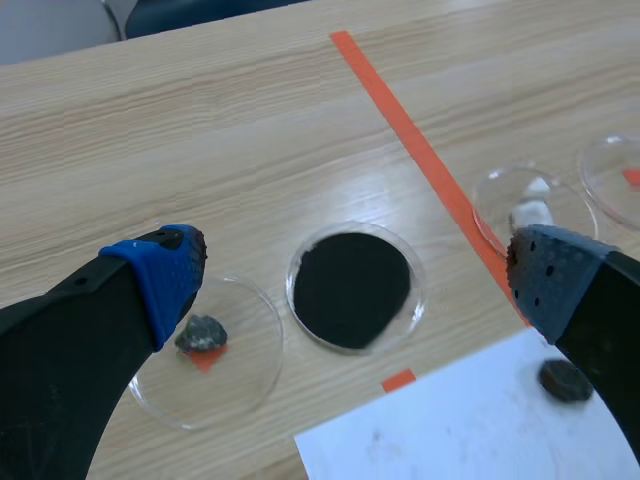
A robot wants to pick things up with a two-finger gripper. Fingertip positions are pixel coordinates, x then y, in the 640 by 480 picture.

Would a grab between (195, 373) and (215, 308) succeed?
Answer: Yes

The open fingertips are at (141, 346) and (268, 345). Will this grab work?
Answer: Yes

